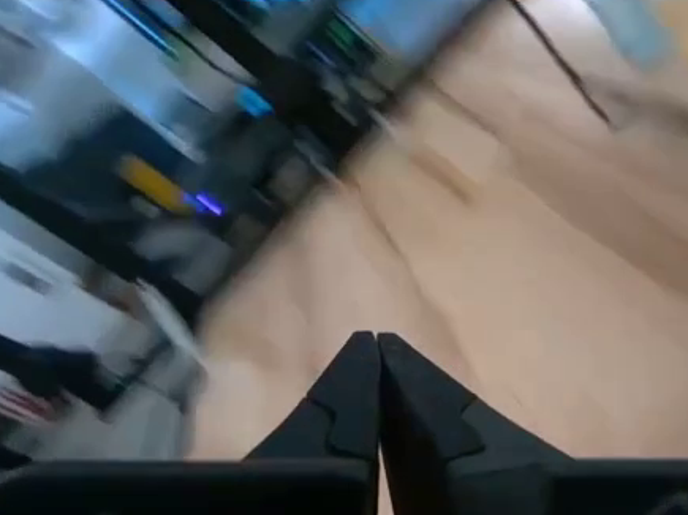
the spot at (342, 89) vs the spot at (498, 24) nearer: the spot at (498, 24)
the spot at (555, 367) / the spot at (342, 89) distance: 56 centimetres
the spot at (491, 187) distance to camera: 43 centimetres
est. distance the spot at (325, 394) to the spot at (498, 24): 66 centimetres
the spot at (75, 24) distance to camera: 200 centimetres
